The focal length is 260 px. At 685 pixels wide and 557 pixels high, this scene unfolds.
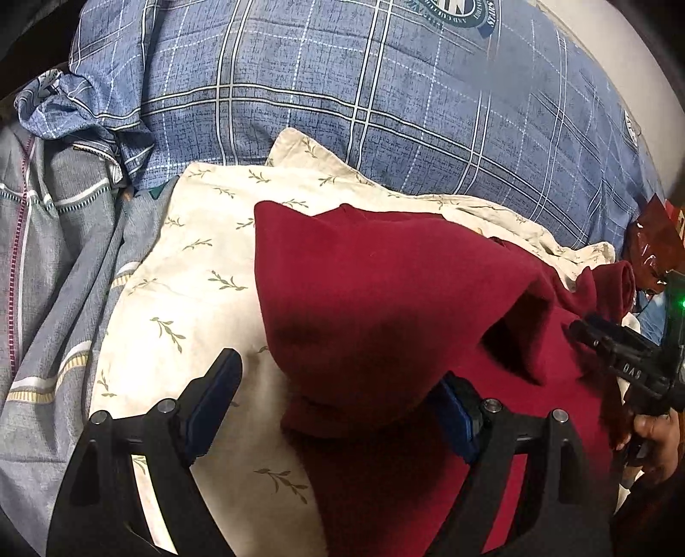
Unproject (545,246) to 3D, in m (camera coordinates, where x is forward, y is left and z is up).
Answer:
(0.345, -0.376, 0.062)

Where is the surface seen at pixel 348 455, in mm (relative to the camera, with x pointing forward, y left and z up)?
(110, -10, -84)

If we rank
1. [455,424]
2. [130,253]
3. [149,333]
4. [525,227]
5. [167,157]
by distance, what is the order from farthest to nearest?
[525,227]
[167,157]
[130,253]
[149,333]
[455,424]

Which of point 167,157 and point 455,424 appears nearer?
point 455,424

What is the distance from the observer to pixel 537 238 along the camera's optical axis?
1.100 feet

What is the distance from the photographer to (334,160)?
10.04 inches

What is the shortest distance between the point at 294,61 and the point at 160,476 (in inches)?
12.46

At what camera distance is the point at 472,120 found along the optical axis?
9.78 inches

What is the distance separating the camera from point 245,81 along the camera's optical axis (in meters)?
0.204

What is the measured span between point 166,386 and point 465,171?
0.364 meters

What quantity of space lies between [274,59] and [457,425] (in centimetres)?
31.8

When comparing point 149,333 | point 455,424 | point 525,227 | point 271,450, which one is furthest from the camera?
point 525,227

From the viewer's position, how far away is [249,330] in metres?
0.149

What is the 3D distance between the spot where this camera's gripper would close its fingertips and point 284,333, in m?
0.025

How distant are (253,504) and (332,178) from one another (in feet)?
0.880

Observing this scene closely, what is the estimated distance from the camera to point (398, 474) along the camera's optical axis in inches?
3.95

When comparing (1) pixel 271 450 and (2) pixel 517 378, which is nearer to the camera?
(1) pixel 271 450

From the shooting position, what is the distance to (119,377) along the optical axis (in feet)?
0.379

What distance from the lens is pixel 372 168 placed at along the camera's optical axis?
283mm

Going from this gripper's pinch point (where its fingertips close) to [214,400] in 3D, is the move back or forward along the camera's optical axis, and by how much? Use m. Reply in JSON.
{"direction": "back", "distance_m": 0.048}

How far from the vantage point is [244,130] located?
0.236 m

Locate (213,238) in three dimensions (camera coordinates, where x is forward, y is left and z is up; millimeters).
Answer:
(195, 91, 35)

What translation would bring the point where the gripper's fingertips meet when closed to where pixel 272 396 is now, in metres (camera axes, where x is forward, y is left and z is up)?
(-0.002, 0.029, -0.025)

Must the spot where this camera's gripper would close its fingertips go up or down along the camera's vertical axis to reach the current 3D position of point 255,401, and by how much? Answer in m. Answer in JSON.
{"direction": "down", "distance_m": 0.027}

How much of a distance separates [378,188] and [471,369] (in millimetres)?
209

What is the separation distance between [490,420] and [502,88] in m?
0.382
